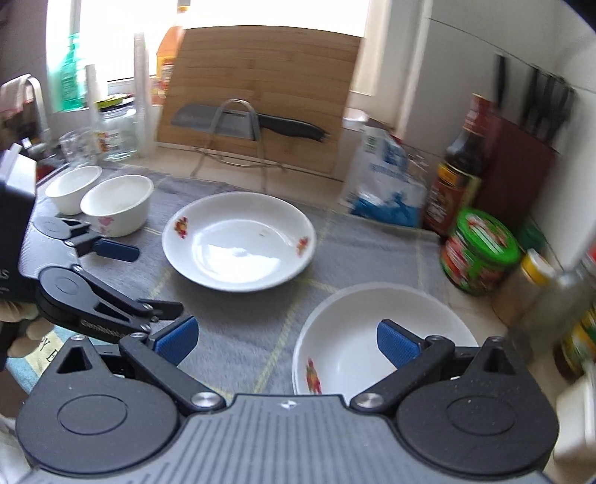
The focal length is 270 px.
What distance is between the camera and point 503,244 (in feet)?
0.974

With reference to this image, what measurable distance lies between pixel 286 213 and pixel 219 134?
208 millimetres

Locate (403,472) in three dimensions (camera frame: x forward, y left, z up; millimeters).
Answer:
(34, -20, -37)

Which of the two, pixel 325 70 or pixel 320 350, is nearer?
pixel 320 350

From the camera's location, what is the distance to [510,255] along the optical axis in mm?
282

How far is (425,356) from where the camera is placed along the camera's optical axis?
7.3 centimetres

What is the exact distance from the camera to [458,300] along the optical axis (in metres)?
0.321

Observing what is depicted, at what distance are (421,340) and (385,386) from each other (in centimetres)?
4.2

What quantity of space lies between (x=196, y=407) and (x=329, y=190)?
47.4 cm

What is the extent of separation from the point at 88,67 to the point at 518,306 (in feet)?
3.149

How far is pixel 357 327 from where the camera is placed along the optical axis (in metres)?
0.269

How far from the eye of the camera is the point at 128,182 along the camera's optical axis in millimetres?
370

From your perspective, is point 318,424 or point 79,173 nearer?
point 318,424

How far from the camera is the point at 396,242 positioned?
1.291 feet

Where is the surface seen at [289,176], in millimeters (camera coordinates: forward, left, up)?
(516, -4, 152)

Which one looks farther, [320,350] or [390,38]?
[390,38]

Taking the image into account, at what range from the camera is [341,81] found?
0.376 m

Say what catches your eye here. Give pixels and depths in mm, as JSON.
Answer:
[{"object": "single plate", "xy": [238, 242], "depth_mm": 355}]
